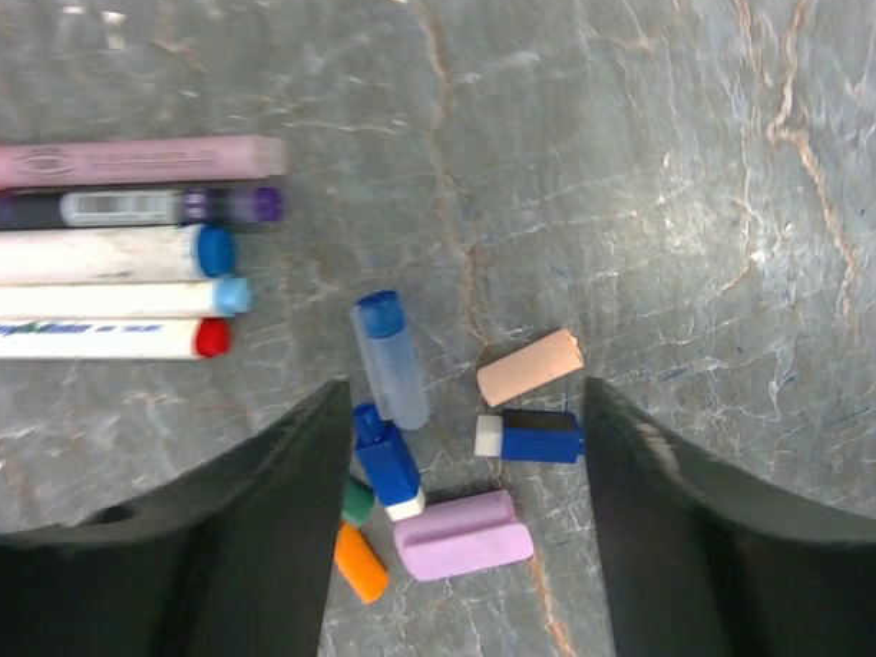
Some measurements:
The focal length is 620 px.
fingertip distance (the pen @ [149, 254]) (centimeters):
9.4
